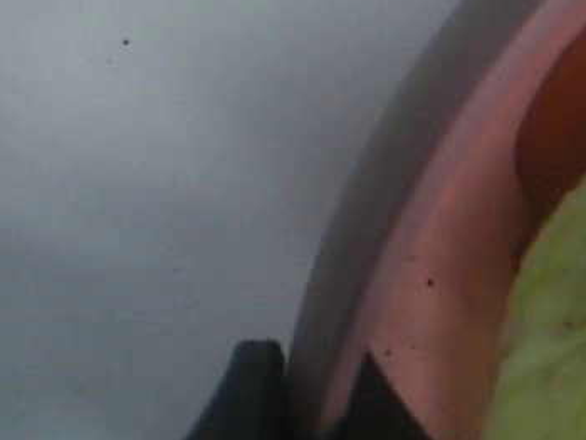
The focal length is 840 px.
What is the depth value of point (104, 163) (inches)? 8.3 inches.
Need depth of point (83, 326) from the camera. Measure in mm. 228 millimetres.
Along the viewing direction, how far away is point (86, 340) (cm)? Close to 23.0 centimetres.
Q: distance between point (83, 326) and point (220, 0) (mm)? I'd say 94 millimetres.
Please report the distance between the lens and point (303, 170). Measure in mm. 233 millimetres from the camera.
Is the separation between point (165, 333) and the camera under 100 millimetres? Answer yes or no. No
